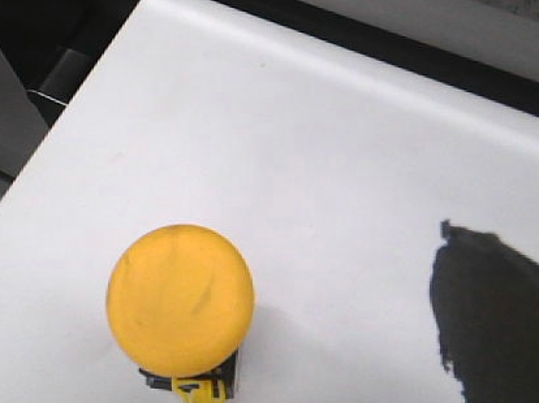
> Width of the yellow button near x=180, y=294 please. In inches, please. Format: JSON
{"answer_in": 1.5}
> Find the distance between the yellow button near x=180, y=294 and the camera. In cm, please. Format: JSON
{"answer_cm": 16.2}
